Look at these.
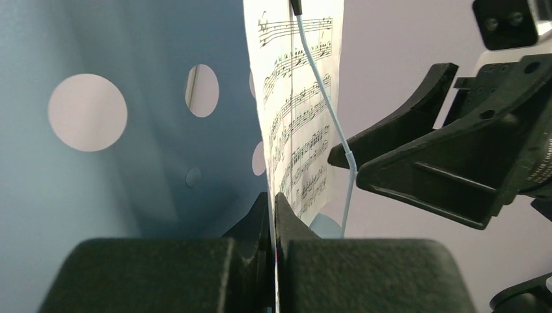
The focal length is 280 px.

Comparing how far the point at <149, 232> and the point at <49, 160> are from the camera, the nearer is the point at <49, 160>.
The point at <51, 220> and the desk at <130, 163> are 1 inch apart.
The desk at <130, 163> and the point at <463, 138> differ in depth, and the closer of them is the desk at <130, 163>.
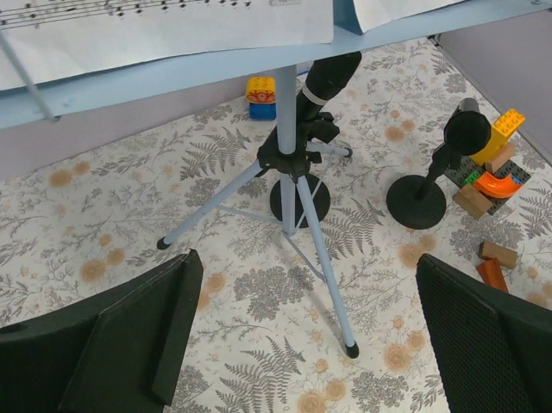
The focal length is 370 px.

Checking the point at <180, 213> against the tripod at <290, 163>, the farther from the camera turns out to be the point at <180, 213>.
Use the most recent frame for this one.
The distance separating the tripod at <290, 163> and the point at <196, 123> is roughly 17 inches.
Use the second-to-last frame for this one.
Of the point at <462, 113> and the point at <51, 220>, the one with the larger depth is the point at <462, 113>.
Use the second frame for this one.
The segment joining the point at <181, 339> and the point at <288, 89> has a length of 10 inches.
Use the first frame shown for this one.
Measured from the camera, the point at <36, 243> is 3 inches away.
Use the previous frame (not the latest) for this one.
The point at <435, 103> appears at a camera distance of 8 inches.
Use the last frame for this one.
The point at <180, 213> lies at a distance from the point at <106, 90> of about 20 inches.
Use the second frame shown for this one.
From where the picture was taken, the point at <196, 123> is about 30 inches away.
